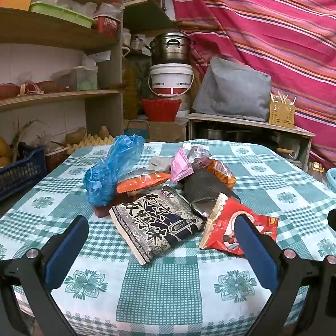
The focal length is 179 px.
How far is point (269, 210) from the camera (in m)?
0.257
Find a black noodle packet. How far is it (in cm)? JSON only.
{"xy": [157, 222], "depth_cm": 21.3}
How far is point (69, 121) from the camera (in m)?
0.888
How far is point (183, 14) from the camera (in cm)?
105.0
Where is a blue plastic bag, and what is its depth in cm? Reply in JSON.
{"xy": [114, 168], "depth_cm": 25.4}
